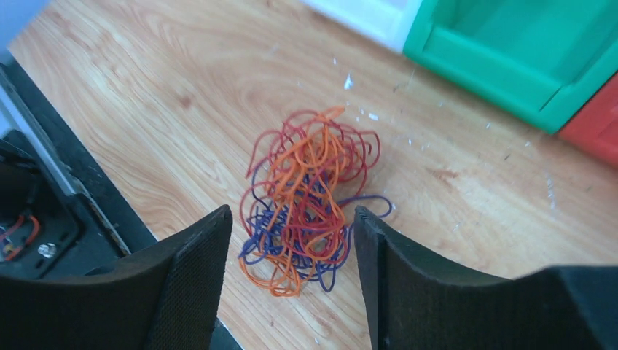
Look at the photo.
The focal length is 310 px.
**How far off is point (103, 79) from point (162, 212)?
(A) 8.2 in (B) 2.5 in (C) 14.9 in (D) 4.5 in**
A

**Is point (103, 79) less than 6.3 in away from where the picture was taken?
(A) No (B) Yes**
A

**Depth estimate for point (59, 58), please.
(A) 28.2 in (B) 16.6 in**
B

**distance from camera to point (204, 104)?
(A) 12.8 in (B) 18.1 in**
A

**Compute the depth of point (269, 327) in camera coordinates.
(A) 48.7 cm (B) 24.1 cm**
B

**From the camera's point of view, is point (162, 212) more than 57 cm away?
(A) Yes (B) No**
B

